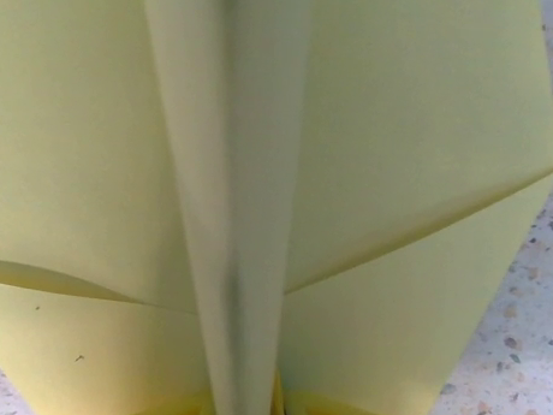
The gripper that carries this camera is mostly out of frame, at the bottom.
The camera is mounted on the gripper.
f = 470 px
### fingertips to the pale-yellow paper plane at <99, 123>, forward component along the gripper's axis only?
0.008 m

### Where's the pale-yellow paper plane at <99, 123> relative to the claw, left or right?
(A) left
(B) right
A

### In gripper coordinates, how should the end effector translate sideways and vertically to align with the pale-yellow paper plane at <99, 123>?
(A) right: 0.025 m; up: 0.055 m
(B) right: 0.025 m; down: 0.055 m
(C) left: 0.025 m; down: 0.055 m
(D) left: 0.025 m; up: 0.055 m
D

